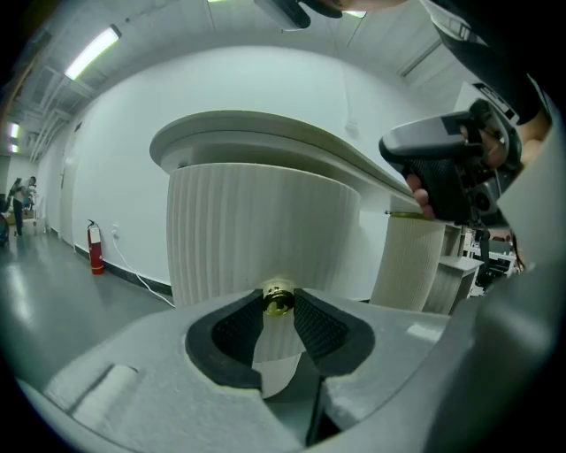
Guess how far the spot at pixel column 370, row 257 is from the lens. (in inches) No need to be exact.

About 34 inches

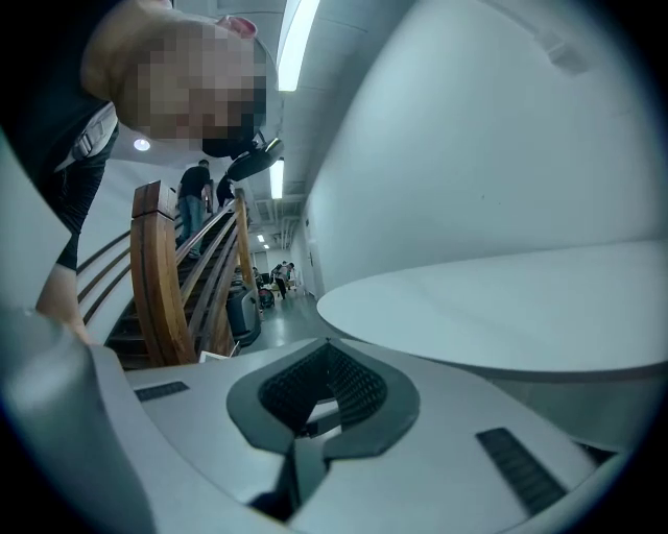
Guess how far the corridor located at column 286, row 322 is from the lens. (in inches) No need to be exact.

About 94 inches

